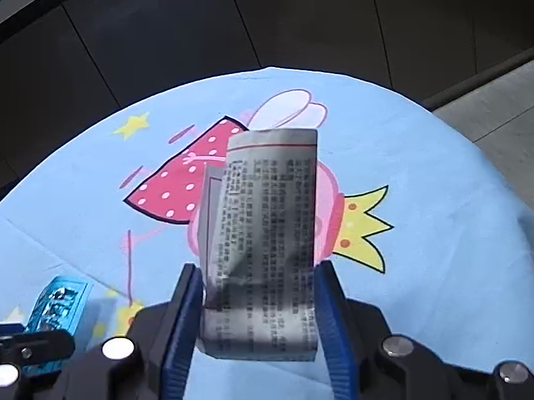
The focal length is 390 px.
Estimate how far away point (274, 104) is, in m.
0.369
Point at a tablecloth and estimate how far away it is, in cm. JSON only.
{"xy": [449, 196], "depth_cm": 22.2}
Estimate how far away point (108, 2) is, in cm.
73.5
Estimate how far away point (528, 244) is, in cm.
18.3
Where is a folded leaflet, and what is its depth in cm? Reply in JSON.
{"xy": [264, 253], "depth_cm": 11.7}
